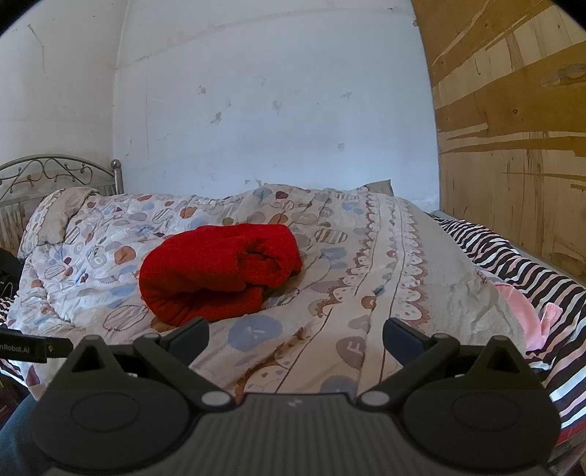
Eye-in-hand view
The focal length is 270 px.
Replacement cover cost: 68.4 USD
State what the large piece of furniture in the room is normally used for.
Sleeping or resting on
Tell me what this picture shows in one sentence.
A black two-fingered gripper faces a bed with a patterned cover and a crumpled red cloth on it, with pale walls behind and a wooden panel on the right.
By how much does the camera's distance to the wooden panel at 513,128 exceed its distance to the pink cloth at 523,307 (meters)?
Approximately 0.36 m.
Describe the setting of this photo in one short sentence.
It is a bedroom with a bed against pale walls.
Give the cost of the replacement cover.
68.4 USD
